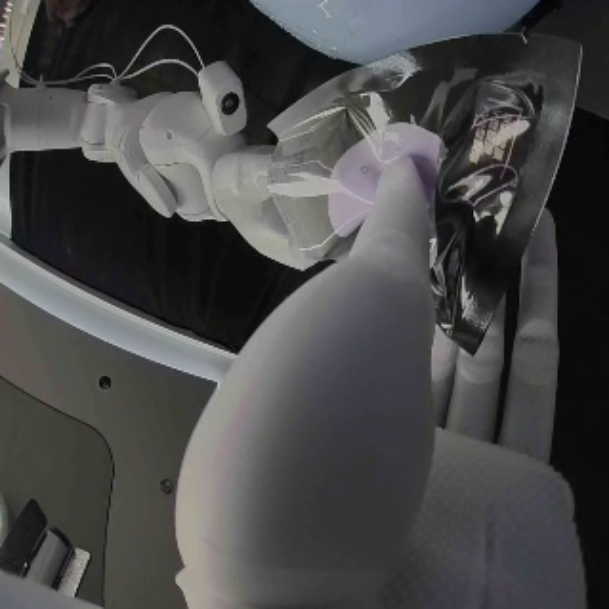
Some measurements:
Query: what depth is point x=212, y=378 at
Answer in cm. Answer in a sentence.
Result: Measured from the camera, point x=212, y=378 is 167.5 cm away.
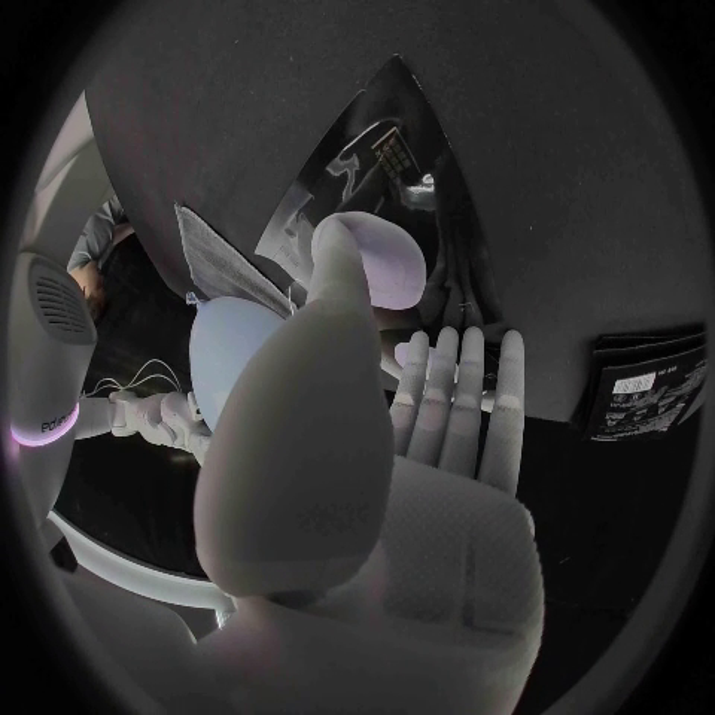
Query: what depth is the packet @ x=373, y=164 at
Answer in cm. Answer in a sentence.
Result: Measured from the camera, the packet @ x=373, y=164 is 8.5 cm away.
